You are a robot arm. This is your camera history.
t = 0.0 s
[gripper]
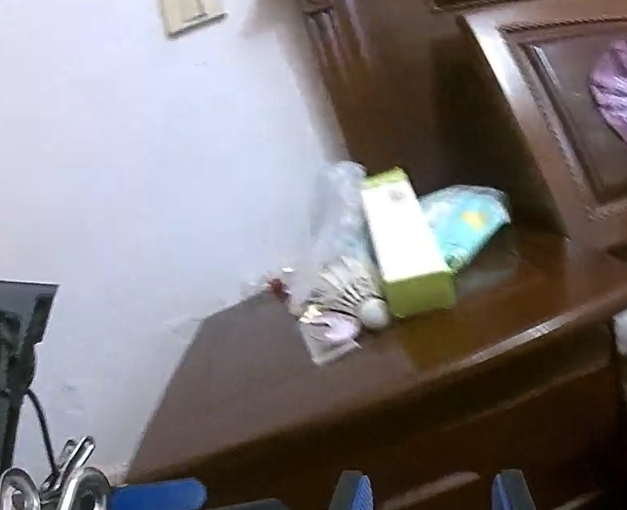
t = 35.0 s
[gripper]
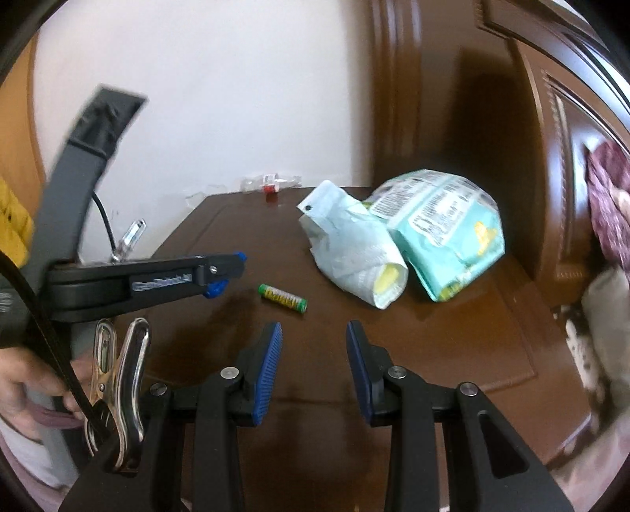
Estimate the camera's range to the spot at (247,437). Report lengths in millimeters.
Looks like 109 mm.

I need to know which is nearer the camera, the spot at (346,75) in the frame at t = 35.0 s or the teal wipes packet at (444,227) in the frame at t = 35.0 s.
The nearer one is the teal wipes packet at (444,227) in the frame at t = 35.0 s.

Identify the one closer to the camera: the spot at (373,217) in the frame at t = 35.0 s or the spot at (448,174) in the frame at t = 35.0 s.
It's the spot at (373,217) in the frame at t = 35.0 s.

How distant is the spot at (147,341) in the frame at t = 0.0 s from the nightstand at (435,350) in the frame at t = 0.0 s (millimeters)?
It comes to 537 mm.

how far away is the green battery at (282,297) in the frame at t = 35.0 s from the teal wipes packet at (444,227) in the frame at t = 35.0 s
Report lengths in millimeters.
About 151 mm.

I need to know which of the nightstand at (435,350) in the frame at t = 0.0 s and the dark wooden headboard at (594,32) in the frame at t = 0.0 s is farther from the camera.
My answer is the dark wooden headboard.

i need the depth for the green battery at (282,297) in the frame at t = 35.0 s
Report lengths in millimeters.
Estimated at 186 mm.

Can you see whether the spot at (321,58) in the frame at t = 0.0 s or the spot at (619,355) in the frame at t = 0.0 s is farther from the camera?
Probably the spot at (321,58) in the frame at t = 0.0 s.

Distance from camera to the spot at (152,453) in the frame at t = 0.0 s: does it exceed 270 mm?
yes

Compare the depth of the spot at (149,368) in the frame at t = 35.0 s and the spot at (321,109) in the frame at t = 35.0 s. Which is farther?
I think the spot at (321,109) in the frame at t = 35.0 s.

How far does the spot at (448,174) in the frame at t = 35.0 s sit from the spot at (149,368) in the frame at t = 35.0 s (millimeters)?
About 374 mm, straight-line.

